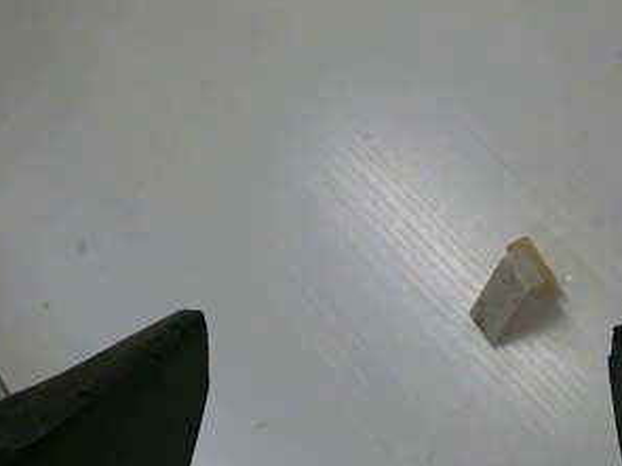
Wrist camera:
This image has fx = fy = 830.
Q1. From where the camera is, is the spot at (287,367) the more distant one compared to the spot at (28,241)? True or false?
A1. False

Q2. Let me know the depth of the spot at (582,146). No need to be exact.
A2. I'd estimate 42 cm.

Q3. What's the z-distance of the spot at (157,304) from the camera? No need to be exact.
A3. I'd say 49 cm.

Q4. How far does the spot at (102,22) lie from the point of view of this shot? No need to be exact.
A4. Maybe 57 cm.

